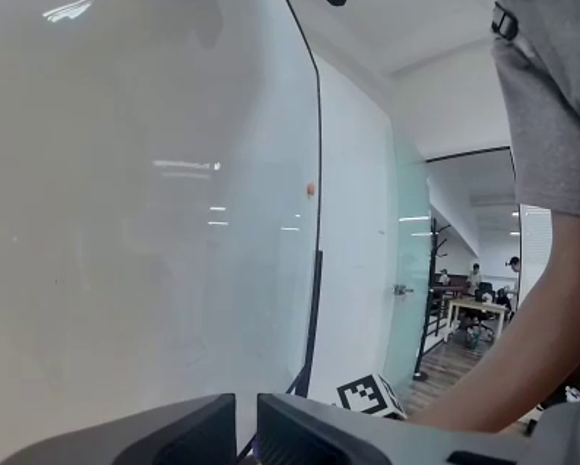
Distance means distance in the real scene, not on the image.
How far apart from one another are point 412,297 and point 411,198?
89.8cm

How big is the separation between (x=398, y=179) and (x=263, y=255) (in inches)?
71.88

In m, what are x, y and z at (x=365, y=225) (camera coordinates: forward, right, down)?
(1.417, 0.481, -0.051)

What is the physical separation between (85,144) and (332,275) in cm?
117.5

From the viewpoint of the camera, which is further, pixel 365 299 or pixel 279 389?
pixel 365 299

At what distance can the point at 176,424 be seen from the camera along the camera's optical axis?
0.166ft

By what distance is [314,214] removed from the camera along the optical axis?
57.2 centimetres

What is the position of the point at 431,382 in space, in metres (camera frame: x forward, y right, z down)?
(2.023, 1.745, 1.619)

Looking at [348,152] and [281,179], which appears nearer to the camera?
[281,179]

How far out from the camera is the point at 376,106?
1.702 m

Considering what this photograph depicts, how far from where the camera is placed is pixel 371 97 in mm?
1681

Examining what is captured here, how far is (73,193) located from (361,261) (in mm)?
1420

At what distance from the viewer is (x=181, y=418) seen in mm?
55

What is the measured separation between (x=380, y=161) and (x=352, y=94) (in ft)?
1.645

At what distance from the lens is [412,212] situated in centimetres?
195.9

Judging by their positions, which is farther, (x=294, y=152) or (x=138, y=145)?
(x=294, y=152)

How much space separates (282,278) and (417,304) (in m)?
2.158

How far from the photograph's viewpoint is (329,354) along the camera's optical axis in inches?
45.69

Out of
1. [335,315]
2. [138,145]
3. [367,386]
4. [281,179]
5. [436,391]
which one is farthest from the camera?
[436,391]

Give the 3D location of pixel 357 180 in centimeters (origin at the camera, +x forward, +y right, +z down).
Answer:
(138.2, 41.1, -32.3)

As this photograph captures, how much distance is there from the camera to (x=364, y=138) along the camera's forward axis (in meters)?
1.495

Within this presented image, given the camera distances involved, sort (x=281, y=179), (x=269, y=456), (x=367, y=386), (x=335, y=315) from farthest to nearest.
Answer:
(x=335, y=315) > (x=281, y=179) > (x=367, y=386) > (x=269, y=456)

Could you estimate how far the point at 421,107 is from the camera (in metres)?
2.071
